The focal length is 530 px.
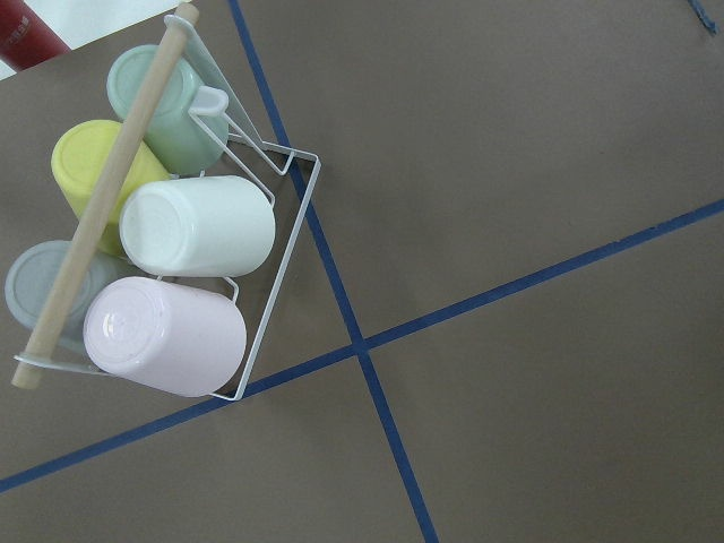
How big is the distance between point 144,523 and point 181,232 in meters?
0.271

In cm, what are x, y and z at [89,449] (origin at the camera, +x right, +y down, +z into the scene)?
(-23.7, 15.2, 45.6)

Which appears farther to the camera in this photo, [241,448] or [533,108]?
[533,108]

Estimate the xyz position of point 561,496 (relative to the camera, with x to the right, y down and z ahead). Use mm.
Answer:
(154, 171, 406)

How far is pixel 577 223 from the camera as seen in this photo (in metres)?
0.452

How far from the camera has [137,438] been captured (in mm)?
453

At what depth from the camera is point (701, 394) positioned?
411 millimetres

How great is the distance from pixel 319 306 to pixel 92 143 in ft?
0.707

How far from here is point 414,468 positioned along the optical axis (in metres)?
0.423

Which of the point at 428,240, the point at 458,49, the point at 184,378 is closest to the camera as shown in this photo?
the point at 184,378

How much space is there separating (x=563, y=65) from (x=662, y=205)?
0.156 metres

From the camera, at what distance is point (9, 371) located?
18.92 inches

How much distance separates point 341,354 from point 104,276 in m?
0.198

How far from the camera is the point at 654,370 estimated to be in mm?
419

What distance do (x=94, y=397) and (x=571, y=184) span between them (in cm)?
46.1

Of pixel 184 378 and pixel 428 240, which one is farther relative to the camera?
pixel 428 240

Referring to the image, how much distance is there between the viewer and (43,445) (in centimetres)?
46.1

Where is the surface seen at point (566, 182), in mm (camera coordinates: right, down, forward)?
(178, -81, 461)

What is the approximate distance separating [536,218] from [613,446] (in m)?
0.194

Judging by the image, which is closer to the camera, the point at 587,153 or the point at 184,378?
the point at 184,378

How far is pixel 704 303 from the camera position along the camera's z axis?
42.6 centimetres

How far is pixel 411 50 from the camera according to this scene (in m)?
0.507

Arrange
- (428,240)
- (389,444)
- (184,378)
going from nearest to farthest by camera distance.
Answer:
(184,378) → (389,444) → (428,240)
